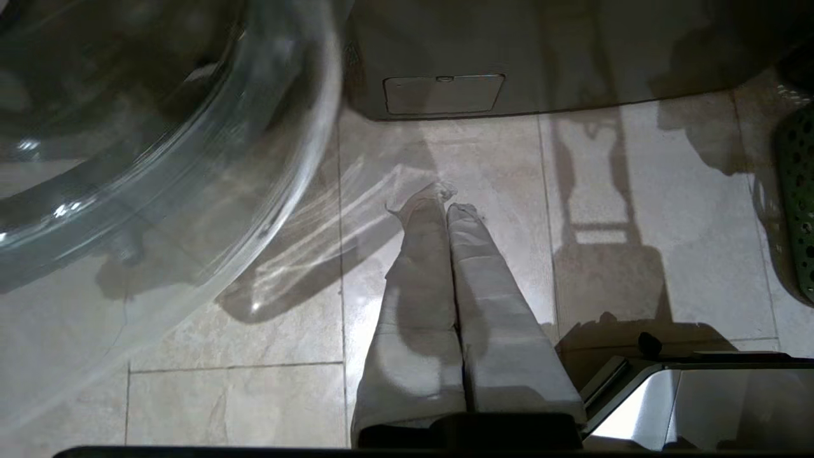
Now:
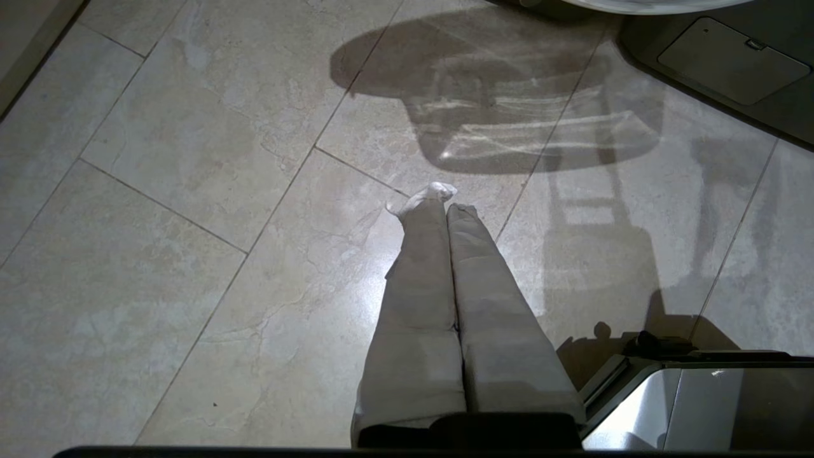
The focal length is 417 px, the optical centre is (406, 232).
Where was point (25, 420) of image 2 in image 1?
out of view
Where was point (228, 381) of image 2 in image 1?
out of view
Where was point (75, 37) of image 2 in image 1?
out of view
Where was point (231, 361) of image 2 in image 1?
out of view
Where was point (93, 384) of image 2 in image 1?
out of view
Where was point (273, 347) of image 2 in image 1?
out of view
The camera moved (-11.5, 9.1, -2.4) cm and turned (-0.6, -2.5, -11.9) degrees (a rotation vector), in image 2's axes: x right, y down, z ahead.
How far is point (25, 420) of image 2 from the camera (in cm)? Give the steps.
In image 1: out of view, so can't triangulate
Estimated depth: about 59.2 cm
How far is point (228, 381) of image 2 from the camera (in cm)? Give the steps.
In image 1: out of view, so can't triangulate
Estimated depth: about 59.3 cm
